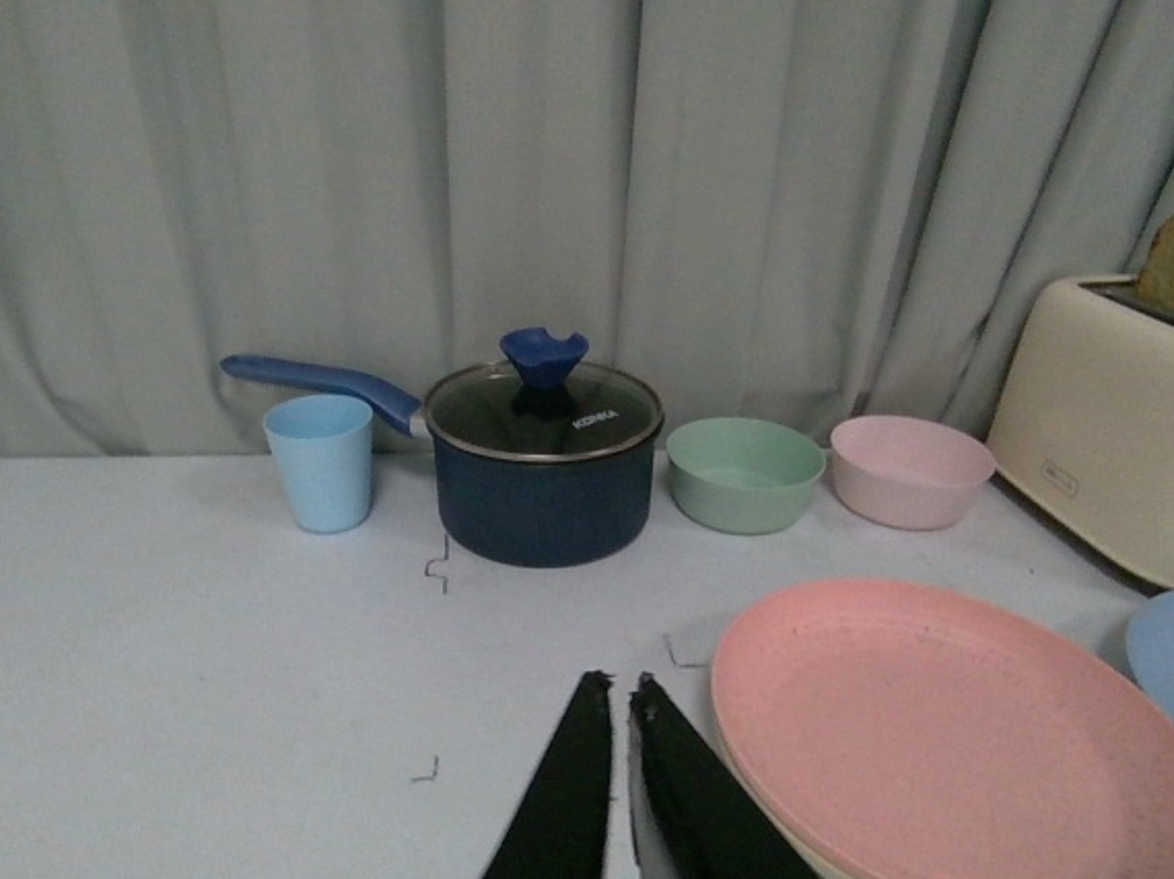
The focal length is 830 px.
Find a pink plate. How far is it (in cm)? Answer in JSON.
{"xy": [960, 766], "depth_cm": 40.9}
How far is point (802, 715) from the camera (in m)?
0.439
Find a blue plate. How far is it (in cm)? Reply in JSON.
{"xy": [1156, 633], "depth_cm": 49.2}
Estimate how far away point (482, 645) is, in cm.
50.7
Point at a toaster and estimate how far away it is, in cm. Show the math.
Location: (1088, 433)
Opposite edges: (1086, 278), (1086, 542)
Size in the image = 542 - 278 = 264 px
True size: about 19.9 cm
Distance = focal length * true size / size in the image = 830 * 19.9 / 264 = 62.6 cm
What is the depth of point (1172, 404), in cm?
51.0
